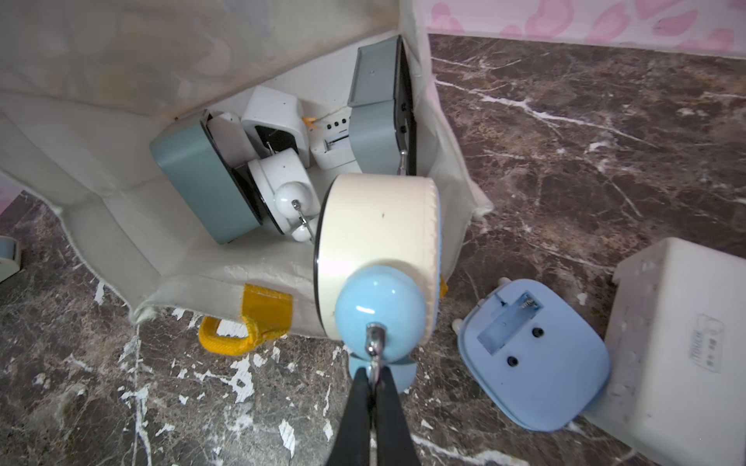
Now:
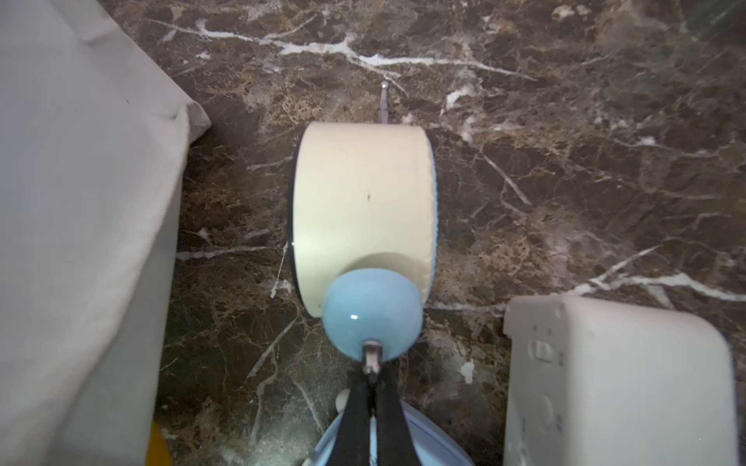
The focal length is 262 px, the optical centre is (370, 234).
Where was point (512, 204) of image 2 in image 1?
[628, 213]
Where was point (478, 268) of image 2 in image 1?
[598, 243]
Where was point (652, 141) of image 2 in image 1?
[744, 201]
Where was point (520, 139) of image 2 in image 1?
[640, 179]
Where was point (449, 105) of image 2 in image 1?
[591, 149]
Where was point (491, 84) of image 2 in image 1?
[623, 143]
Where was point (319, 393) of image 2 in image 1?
[480, 282]
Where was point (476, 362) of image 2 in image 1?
[589, 295]
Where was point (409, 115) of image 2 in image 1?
[562, 149]
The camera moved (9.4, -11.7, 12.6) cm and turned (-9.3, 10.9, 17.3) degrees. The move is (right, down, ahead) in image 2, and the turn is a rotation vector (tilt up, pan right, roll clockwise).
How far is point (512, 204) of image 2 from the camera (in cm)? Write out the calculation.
In image 1: (628, 213)
Lens distortion: small
Without the rotation = (628, 213) rotated by (9.3, -10.9, -17.3) degrees = (533, 114)
Parallax in y = 114 - 204 = -90 px
Pixels from centre = 114 - 234 = -120 px
Depth = (focal length * move down - pixels from centre * move ahead) / parallax = (262 * (-11.7) - (-120) * 12.6) / (-90) = (-3065.4 - (-1512)) / (-90) = -1553.4 / (-90) = 17.3 cm
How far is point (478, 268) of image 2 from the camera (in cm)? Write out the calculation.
In image 1: (598, 243)
Lens distortion: small
Without the rotation = (598, 243) rotated by (9.3, -10.9, -17.3) degrees = (515, 148)
Parallax in y = 148 - 268 = -120 px
Pixels from centre = 148 - 234 = -86 px
Depth = (focal length * move down - pixels from centre * move ahead) / parallax = (262 * (-11.7) - (-86) * 12.6) / (-120) = (-3065.4 - (-1083.6)) / (-120) = -1981.8 / (-120) = 16.5 cm
